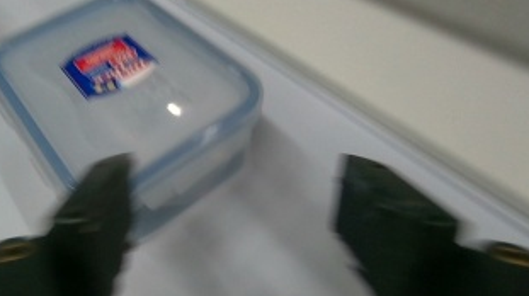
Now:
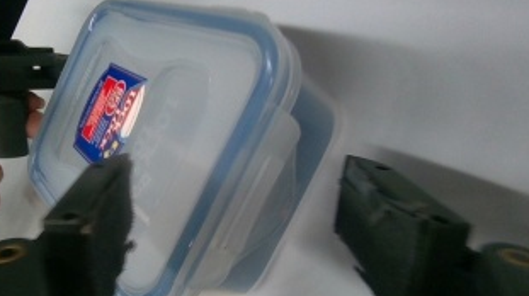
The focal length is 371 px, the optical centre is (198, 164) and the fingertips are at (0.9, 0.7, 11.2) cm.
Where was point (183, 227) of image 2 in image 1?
[153, 161]
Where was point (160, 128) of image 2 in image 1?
[159, 95]
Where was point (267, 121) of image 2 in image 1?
[238, 129]
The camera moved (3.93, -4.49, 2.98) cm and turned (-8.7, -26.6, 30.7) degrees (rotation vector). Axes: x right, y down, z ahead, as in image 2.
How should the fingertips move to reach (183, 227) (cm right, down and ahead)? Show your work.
Match in image 1: (153, 161)
Lens distortion: small
Corrected for the turn = (153, 161) rotated by (8.7, 26.6, -30.7) degrees = (312, 82)
Disparity in y = 82 - 227 = -145 px
Pixels from centre = 82 - 164 = -82 px
Depth = (focal length * move down - pixels from centre * move ahead) / disparity = (371 * (-4.49) - (-82) * 2.98) / (-145) = (-1665.79 - (-244.36)) / (-145) = -1421.43 / (-145) = 9.8 cm
Right of the camera = (x - centre x) * depth / focal length = (183 - 198) * 9.8 / 371 = -0.4 cm
Down from the camera = (y - centre y) * depth / focal length = (227 - 164) * 9.8 / 371 = 1.7 cm
From the fingertips = (right, down, depth) - fingertips = (-0.4, 1.7, 9.8) - (0.9, 0.7, 11.2) = (-1.3, 1.0, -1.4) cm
Between the fingers? yes
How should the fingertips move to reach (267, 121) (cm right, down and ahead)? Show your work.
Match in image 1: (238, 129)
Lens distortion: small
Corrected for the turn = (238, 129) rotated by (8.7, 26.6, -30.7) degrees = (384, -8)
Disparity in y = -8 - 121 = -129 px
Pixels from centre = -8 - 164 = -172 px
Depth = (focal length * move down - pixels from centre * move ahead) / disparity = (371 * (-4.49) - (-172) * 2.98) / (-129) = (-1665.79 - (-512.56)) / (-129) = -1153.23 / (-129) = 8.9 cm
Right of the camera = (x - centre x) * depth / focal length = (267 - 198) * 8.9 / 371 = 1.7 cm
Down from the camera = (y - centre y) * depth / focal length = (121 - 164) * 8.9 / 371 = -1.0 cm
From the fingertips = (right, down, depth) - fingertips = (1.7, -1.0, 8.9) - (0.9, 0.7, 11.2) = (0.8, -1.7, -2.3) cm
Between the fingers? no
